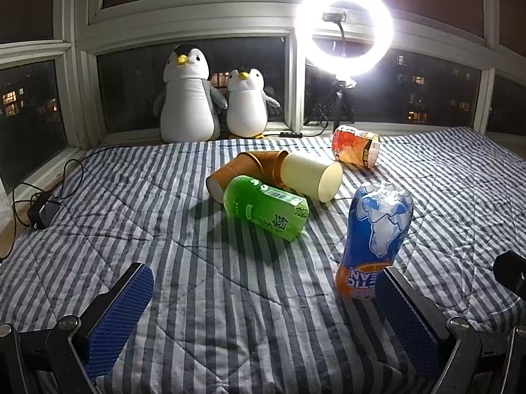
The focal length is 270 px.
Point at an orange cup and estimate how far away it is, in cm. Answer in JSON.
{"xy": [356, 146], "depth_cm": 56.8}
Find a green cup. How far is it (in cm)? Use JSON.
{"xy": [265, 206], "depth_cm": 37.4}
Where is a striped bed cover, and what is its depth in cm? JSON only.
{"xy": [219, 303], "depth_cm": 28.1}
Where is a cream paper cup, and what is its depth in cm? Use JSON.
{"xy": [311, 175], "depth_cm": 44.9}
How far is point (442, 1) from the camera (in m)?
0.69
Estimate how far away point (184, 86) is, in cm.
68.3
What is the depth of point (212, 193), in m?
0.46
